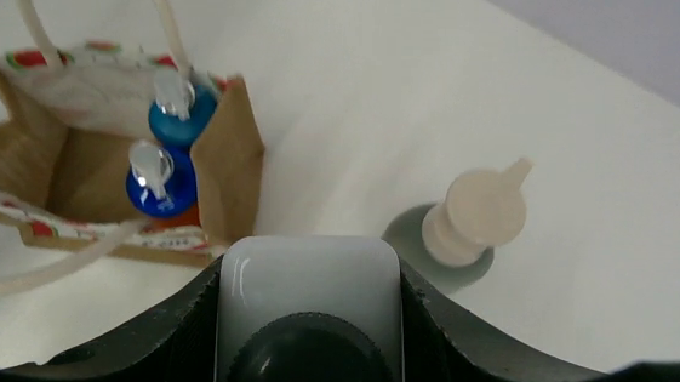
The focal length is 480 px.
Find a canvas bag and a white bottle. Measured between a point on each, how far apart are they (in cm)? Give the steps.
Canvas bag: at (45, 172), depth ≈ 42.4 cm
White bottle: at (481, 215), depth ≈ 28.2 cm
Difference across the image ≈ 34.6 cm
Depth difference = 42.4 − 28.2 = 14.2 cm
Distance = √(difference across the image² + depth difference²) = √(34.6² + 14.2²) = 37.4 cm
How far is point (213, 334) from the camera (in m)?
0.105
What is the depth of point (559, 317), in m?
0.470
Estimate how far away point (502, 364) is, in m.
0.067
